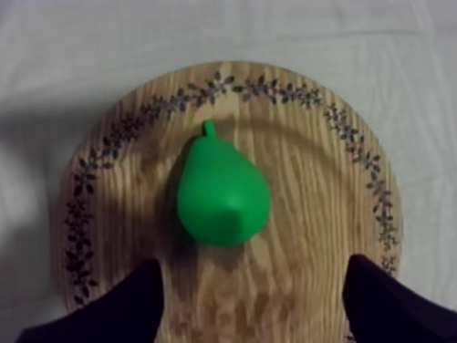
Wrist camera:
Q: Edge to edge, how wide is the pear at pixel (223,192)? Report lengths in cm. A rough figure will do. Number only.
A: 7
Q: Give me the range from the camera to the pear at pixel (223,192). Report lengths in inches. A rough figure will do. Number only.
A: 10
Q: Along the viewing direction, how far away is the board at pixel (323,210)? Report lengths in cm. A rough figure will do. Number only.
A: 32
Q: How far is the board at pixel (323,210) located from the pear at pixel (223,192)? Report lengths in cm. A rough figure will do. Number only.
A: 12
